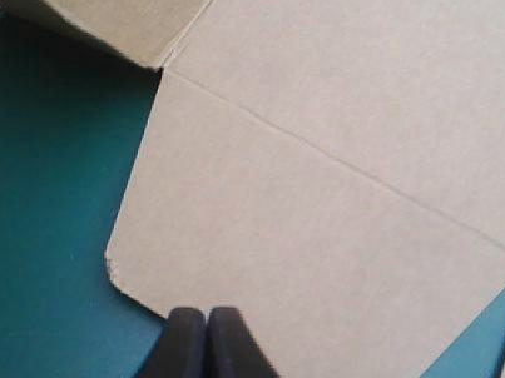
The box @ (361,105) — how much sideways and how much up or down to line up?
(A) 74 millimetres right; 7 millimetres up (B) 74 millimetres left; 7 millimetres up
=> A
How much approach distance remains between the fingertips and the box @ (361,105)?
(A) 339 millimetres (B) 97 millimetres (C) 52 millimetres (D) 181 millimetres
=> D
